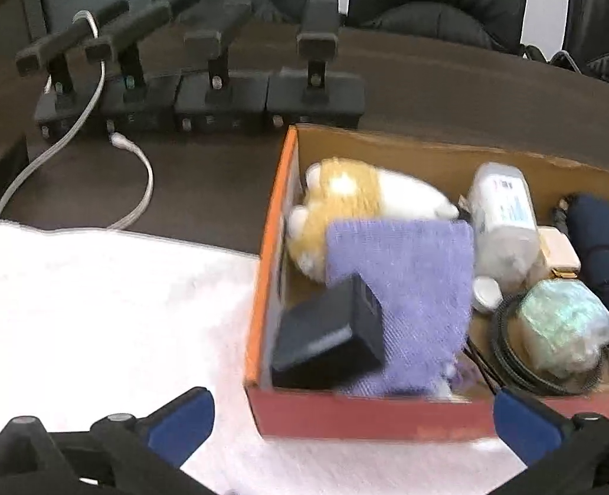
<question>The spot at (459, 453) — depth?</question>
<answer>That's 9.1 inches.</answer>
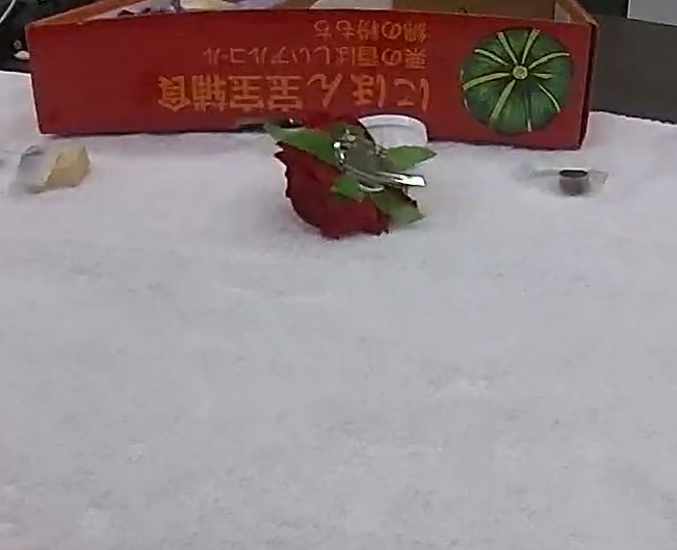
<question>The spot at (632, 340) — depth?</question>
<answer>That's 9.4 inches.</answer>
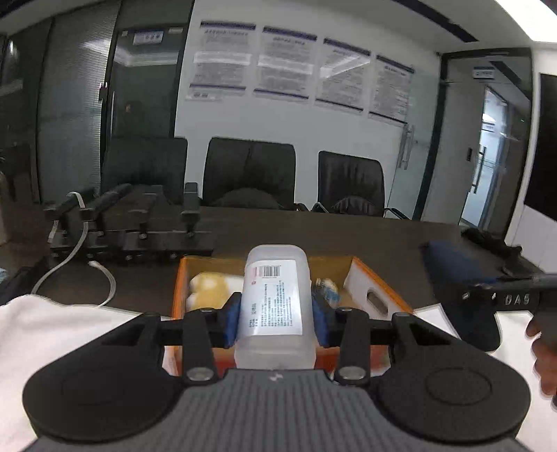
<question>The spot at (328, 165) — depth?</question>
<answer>That's 60.7 inches.</answer>
